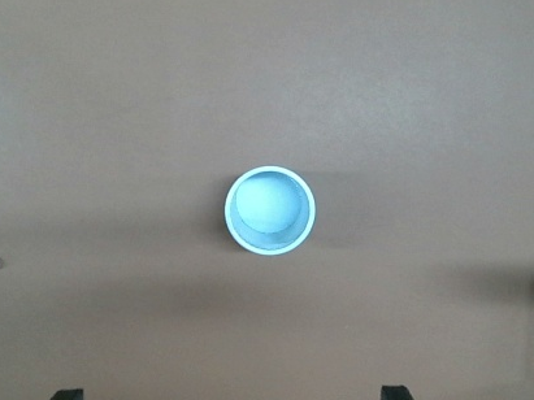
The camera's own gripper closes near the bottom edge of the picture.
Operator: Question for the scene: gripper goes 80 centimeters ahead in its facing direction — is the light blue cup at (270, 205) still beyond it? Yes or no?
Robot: No
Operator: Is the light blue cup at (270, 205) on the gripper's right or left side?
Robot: Hmm, right.
